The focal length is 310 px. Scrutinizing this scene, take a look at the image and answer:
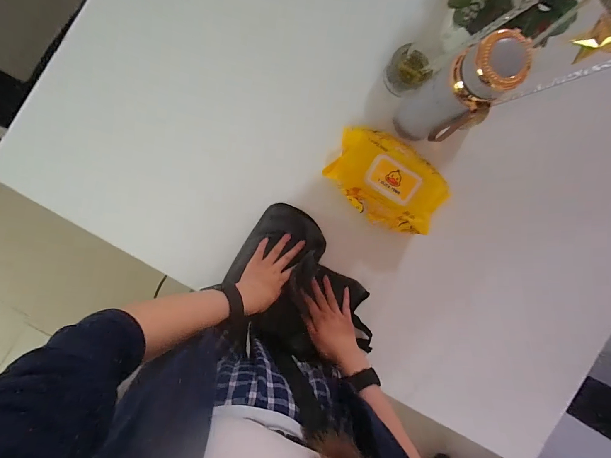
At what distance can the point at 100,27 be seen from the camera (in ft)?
1.747

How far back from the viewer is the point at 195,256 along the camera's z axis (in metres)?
0.722

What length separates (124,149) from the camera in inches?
23.86

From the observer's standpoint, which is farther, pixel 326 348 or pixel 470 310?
pixel 470 310

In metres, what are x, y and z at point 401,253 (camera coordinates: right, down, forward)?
(0.194, 0.049, 0.617)

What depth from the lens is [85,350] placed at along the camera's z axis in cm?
25.7

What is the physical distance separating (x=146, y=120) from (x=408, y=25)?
546 millimetres

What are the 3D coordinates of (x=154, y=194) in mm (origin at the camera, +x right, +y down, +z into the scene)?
(-323, -75, 658)

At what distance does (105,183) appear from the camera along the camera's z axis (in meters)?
0.597

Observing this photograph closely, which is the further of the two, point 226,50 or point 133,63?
point 226,50

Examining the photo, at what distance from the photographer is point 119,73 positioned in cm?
57.3

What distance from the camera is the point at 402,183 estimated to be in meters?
0.546

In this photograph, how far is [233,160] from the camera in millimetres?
733

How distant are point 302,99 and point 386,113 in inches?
9.05

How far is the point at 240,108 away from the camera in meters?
0.713

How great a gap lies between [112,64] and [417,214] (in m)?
0.620

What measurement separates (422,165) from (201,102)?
487mm

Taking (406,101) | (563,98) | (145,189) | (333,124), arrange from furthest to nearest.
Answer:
(333,124), (145,189), (406,101), (563,98)

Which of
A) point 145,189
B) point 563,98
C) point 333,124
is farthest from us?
point 333,124

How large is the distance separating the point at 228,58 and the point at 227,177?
258 millimetres

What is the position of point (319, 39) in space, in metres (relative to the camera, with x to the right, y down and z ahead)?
(0.031, -0.414, 0.669)

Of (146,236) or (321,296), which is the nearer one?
(321,296)

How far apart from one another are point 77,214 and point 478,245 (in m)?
0.721
